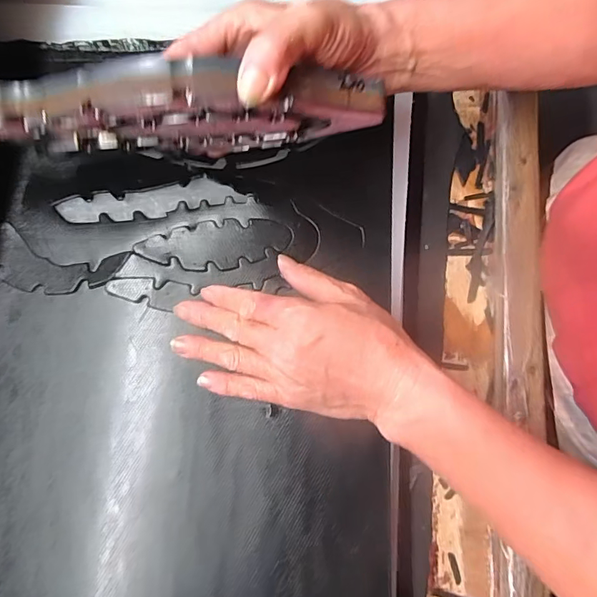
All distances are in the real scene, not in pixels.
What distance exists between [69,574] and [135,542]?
0.050 metres

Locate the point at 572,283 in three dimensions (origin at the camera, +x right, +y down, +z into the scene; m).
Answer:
(0.188, -0.010, 0.305)

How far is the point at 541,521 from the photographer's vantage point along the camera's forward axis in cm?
25.4

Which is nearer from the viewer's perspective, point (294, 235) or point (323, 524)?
point (323, 524)

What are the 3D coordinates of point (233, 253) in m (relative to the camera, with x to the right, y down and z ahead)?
(-0.052, -0.035, 0.353)

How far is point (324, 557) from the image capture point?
0.310 meters

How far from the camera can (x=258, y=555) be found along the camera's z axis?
0.313 m

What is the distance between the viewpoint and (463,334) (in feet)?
1.263

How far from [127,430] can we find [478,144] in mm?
397

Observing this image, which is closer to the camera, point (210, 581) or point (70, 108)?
point (70, 108)

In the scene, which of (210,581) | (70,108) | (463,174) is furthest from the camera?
(463,174)

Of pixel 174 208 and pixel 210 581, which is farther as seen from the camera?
pixel 174 208

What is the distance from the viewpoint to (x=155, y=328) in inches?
13.63

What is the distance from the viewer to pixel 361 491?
0.319 meters

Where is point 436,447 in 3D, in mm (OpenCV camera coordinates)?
(87, 94, 282)

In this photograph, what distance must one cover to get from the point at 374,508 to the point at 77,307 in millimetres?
272

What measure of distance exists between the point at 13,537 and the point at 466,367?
0.368 m

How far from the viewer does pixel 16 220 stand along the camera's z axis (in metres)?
0.373

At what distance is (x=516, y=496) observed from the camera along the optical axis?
0.260 metres

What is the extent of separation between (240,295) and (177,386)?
0.277ft

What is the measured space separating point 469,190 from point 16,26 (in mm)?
444

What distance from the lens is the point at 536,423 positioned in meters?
0.344

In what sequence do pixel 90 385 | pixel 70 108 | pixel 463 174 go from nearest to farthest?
1. pixel 70 108
2. pixel 90 385
3. pixel 463 174
